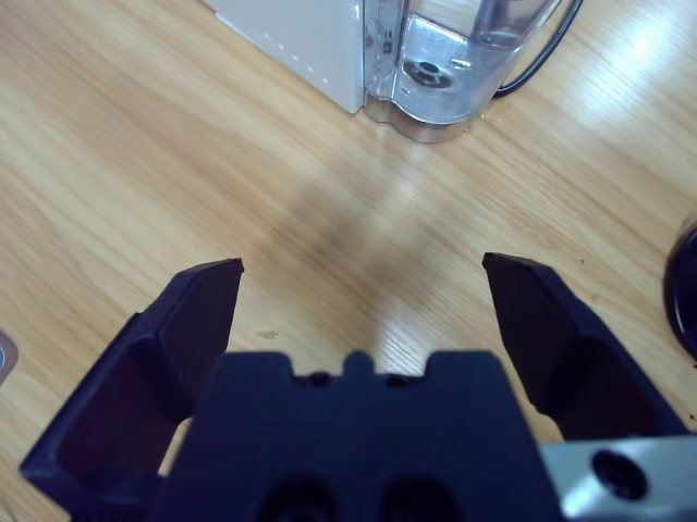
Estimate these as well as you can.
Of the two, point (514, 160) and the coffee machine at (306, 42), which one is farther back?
point (514, 160)
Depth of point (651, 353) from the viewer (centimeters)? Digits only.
21.0
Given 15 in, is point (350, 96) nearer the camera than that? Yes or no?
yes
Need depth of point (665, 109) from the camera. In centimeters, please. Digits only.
21.7
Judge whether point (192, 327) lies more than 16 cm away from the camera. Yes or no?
no
